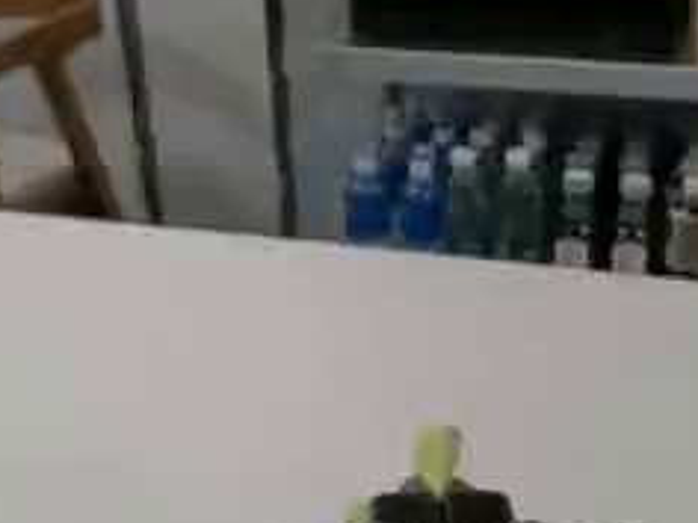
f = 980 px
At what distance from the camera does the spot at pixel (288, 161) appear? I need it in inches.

about 50.4 in

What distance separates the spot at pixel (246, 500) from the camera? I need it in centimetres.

about 36.2 cm

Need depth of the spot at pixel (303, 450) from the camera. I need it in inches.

about 15.3 in

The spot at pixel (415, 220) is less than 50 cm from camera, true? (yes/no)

no

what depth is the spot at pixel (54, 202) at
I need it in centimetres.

about 162.7 cm

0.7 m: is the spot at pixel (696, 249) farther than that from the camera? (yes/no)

yes

